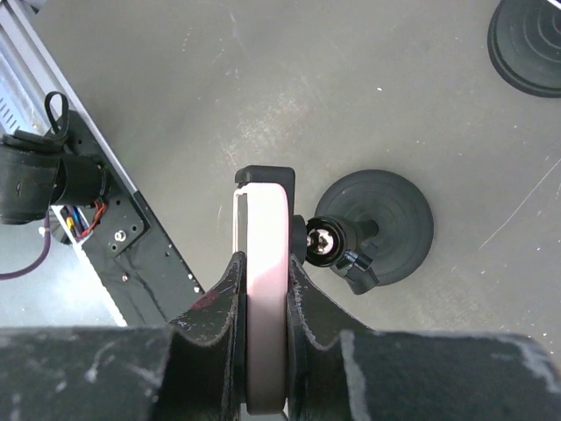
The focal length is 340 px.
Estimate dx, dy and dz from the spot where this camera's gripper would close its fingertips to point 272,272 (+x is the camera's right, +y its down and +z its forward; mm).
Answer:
(1, -3, -51)

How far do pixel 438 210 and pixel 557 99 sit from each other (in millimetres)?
131

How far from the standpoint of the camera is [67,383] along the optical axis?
0.03m

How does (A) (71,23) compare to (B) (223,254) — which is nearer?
(B) (223,254)

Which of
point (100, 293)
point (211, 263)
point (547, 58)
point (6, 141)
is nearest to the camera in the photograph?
point (547, 58)

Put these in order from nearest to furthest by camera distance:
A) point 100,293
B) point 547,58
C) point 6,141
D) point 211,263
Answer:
point 547,58, point 6,141, point 211,263, point 100,293

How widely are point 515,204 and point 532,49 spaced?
128mm

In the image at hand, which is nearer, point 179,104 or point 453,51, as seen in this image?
point 453,51

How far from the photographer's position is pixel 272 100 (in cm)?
36.8

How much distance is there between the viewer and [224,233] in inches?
15.32

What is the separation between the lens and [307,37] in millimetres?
354

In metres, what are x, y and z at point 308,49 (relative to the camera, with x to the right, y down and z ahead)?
(0.029, -0.169, 0.354)

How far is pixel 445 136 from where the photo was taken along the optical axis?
1.035 ft

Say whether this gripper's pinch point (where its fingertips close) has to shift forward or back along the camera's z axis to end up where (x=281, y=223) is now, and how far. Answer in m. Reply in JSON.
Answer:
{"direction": "back", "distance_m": 0.048}

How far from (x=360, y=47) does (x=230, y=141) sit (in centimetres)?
16.6

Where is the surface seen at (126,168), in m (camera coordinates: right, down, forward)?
(-0.193, -0.056, 0.430)

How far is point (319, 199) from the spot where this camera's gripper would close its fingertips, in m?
0.21

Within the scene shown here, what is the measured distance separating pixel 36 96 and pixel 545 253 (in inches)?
24.60

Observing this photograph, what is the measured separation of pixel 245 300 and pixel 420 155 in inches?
11.01

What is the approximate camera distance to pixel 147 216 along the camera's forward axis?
16.54 inches

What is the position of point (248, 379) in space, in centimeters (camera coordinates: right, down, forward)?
(-0.9, 4.5, 9.3)

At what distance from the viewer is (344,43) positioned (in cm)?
34.2

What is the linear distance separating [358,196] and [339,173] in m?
0.03

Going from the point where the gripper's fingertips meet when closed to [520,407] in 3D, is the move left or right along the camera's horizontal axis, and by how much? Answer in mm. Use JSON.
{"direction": "right", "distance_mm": 25}

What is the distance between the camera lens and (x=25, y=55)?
18.71 inches

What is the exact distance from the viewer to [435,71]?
0.32 m

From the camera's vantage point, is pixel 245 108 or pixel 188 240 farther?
pixel 188 240
